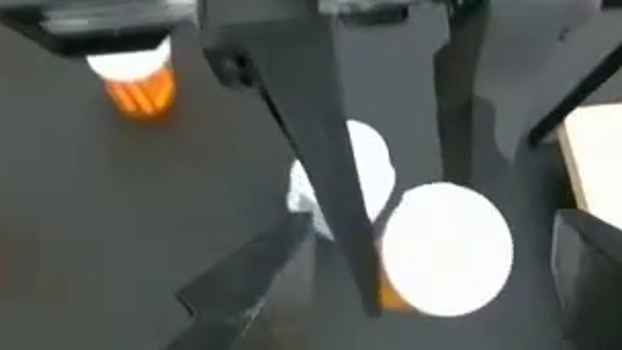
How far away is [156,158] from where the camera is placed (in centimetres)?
40.2

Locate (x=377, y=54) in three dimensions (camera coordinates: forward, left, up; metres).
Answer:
(0.434, -0.045, 0.080)

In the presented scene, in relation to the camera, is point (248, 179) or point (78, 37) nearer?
point (78, 37)

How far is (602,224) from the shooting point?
0.096 meters

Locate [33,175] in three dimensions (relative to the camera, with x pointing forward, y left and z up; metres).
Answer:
(0.394, 0.157, 0.001)

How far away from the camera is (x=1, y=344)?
0.365 m

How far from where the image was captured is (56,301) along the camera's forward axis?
37.4cm

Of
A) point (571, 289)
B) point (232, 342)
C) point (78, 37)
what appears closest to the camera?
point (232, 342)

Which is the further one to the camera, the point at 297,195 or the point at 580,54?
the point at 580,54

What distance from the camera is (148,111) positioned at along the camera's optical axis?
15.83 inches

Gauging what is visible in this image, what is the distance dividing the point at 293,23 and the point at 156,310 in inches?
10.52

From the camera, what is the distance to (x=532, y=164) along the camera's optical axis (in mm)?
418

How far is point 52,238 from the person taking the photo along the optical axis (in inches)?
15.11

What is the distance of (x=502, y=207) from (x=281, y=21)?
296 mm

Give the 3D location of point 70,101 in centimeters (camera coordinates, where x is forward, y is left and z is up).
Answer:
(40.8, 14.3, 4.5)

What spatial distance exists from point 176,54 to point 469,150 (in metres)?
0.300

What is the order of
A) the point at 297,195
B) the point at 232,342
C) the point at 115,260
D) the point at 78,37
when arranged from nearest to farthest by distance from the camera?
1. the point at 232,342
2. the point at 78,37
3. the point at 297,195
4. the point at 115,260

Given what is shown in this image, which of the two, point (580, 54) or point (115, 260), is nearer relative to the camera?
point (115, 260)

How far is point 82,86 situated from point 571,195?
31.1cm

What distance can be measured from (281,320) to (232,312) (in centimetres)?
1.2

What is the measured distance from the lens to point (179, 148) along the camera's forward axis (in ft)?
1.327

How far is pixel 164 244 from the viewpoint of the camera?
15.25 inches

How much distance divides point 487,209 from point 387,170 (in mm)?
188
